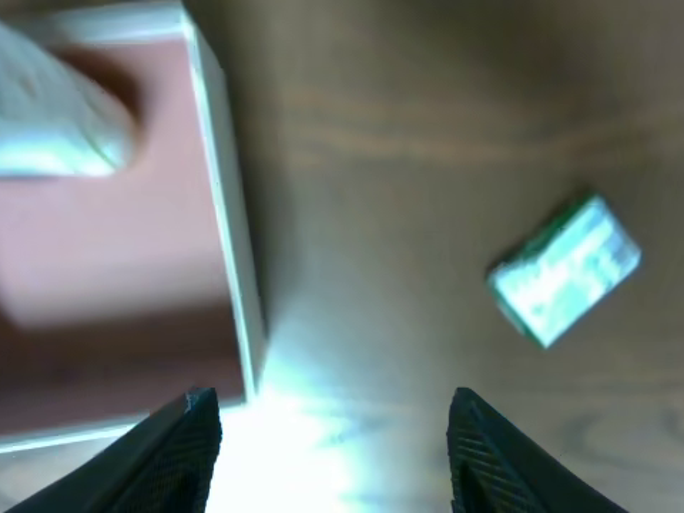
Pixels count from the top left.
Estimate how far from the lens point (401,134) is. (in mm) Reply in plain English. Its depth is about 309 millimeters.
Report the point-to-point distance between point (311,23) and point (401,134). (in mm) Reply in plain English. Just about 92 millimeters.
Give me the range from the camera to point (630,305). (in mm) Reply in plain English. Depth: 340 millimeters.
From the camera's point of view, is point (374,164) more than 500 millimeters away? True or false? false
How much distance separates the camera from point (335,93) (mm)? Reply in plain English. 302 millimeters or so.
